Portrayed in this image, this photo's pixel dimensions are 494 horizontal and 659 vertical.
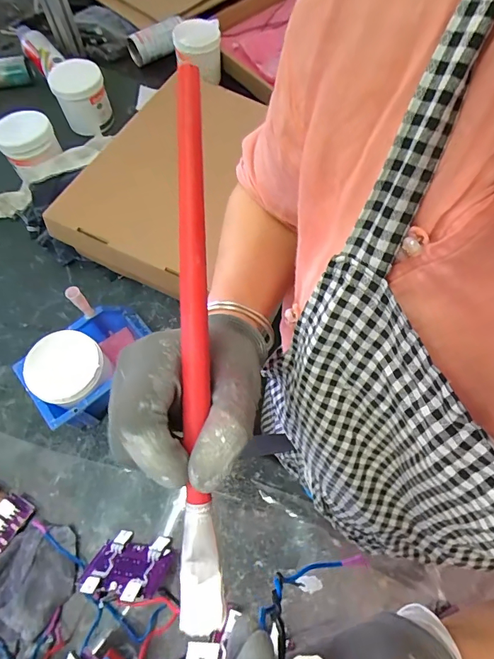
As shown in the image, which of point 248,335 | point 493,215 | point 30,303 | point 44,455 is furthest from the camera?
point 30,303

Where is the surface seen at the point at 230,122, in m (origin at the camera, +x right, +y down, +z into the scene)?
(-0.038, -0.473, 0.908)

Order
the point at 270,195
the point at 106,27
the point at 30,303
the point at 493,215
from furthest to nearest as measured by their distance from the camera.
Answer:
the point at 106,27, the point at 30,303, the point at 270,195, the point at 493,215

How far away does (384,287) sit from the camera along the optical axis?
7.69 inches

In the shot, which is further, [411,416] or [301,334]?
[301,334]

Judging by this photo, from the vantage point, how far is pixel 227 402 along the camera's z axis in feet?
0.649

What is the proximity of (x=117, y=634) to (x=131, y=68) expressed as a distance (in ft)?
3.483

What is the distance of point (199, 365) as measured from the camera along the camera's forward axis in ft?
0.668

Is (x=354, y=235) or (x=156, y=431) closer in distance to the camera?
(x=156, y=431)

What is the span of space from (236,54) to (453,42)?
88.6 centimetres

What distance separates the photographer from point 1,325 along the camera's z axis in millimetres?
649

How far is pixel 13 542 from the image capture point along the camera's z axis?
0.508 meters

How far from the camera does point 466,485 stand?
195 mm

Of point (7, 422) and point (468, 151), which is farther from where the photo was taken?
point (7, 422)

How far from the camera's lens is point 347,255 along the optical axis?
206 millimetres

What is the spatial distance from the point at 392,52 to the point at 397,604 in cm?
57.4

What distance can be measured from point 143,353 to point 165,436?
0.050 meters

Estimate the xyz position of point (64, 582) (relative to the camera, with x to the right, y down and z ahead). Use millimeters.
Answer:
(-226, 311, 490)

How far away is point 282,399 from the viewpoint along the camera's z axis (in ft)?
1.083

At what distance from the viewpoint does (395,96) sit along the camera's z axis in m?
0.176

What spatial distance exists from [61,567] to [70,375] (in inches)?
9.42

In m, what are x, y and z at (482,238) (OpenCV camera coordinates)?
(0.096, -0.037, 0.162)

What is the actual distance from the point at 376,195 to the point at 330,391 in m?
0.121
